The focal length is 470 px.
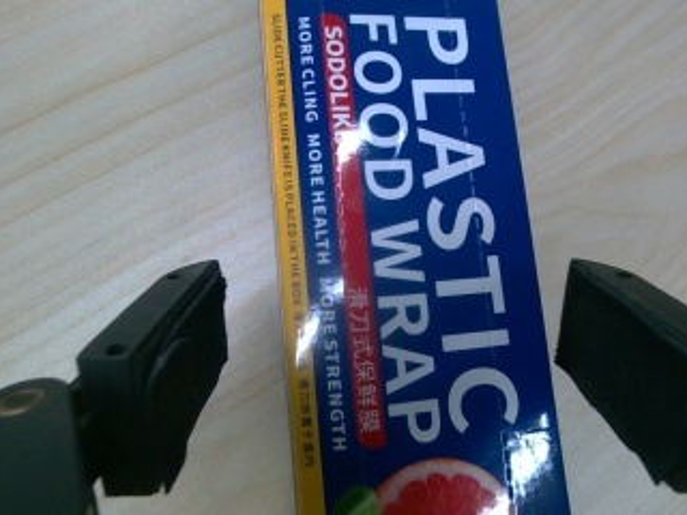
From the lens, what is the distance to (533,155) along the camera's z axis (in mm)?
155

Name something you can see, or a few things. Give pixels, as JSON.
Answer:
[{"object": "box", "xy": [408, 258]}]

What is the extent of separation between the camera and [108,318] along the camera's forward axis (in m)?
0.13

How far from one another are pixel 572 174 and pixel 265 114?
10.4 cm

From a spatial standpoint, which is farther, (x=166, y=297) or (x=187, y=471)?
(x=187, y=471)

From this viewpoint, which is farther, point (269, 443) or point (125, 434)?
point (269, 443)

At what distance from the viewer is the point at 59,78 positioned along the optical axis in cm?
13.9

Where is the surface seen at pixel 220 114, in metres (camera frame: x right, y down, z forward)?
(-0.038, -0.044, 0.144)

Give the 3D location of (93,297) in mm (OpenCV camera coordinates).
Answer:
(-71, 11, 133)

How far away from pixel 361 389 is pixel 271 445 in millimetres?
58

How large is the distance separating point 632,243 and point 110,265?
0.17m

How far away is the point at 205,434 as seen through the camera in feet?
0.43

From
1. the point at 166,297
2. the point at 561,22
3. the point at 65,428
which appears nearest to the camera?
the point at 65,428

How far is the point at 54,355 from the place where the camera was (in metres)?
0.13

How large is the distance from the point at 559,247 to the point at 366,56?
9.2 centimetres

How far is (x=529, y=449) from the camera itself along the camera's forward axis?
91mm

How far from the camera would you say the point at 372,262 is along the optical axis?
9.4 cm

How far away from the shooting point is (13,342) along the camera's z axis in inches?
5.09
